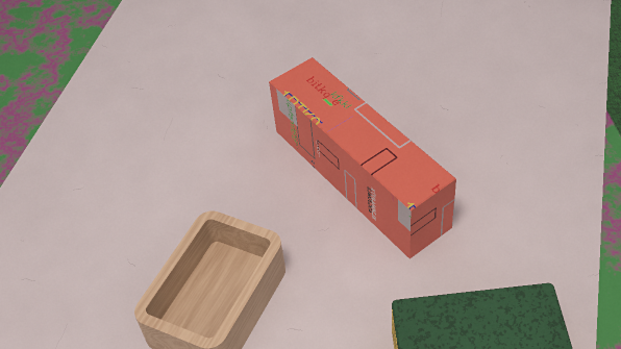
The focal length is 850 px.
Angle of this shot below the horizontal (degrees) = 50
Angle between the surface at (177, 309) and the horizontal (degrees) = 0
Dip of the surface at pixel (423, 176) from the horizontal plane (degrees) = 0
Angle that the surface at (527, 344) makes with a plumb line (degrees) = 90
